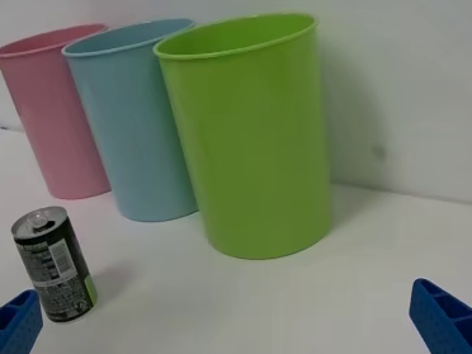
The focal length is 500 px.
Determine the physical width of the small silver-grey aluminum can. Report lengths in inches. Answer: Probably around 2.0 inches.
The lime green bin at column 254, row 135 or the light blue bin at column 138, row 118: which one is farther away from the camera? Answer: The farther one is the light blue bin.
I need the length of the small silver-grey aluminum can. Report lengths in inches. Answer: It measures roughly 4.4 inches.
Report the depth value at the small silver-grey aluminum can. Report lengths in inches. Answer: Approximately 18.0 inches.
